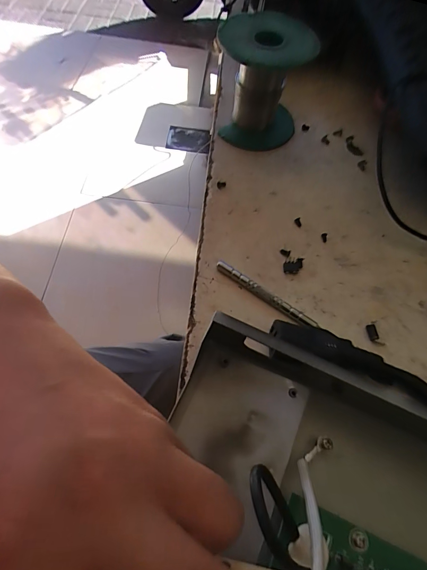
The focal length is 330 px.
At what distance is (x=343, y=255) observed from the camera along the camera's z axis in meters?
0.224

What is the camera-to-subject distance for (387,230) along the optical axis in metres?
0.237

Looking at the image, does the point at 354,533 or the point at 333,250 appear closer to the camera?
the point at 354,533

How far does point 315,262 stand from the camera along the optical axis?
0.721 ft

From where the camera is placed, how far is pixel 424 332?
0.205m

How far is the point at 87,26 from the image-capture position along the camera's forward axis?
1.370 m

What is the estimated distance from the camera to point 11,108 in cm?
120.2

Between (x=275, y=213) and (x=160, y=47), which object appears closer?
(x=275, y=213)

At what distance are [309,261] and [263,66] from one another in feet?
0.427

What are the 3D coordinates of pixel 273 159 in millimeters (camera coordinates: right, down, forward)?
(48, -99, 261)

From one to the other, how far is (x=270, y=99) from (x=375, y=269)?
147 millimetres

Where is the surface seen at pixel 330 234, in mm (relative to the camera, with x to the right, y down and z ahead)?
(81, -35, 231)

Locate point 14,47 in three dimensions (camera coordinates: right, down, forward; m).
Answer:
(-0.726, -0.865, 1.207)

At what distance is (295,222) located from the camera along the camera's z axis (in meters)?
0.233

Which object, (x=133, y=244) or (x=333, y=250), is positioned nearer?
(x=333, y=250)

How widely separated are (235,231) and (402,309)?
0.388ft

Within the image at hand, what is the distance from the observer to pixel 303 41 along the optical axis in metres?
0.220

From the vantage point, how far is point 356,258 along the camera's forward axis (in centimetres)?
22.2

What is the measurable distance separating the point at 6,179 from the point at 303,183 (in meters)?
1.427

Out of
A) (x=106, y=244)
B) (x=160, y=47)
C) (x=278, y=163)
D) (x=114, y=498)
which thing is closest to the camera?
(x=114, y=498)

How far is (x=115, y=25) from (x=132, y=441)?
1.820 m

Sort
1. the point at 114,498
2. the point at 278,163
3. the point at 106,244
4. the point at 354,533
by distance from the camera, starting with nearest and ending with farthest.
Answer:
the point at 114,498, the point at 354,533, the point at 278,163, the point at 106,244
